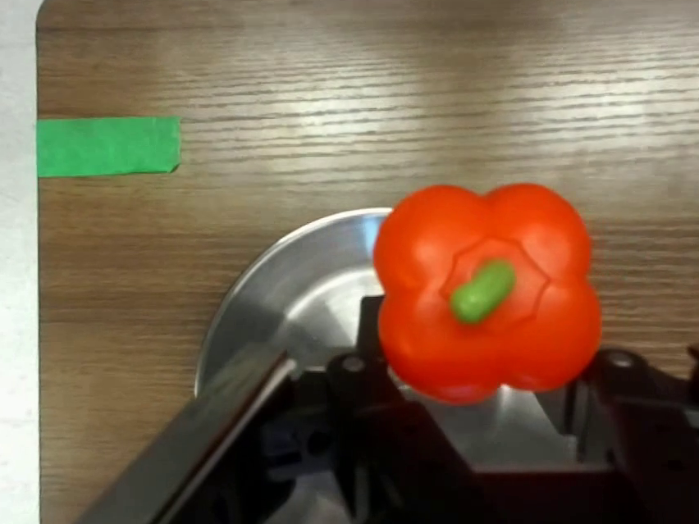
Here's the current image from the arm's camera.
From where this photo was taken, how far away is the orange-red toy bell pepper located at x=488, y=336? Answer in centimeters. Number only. 11.3
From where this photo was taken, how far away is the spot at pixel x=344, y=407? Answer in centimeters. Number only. 11.3
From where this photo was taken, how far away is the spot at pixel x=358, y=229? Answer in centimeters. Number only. 22.3
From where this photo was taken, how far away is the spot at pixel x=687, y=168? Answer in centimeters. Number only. 23.6
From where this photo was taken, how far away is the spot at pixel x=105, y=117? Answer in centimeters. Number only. 24.9
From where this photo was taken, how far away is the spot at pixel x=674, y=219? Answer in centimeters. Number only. 23.5
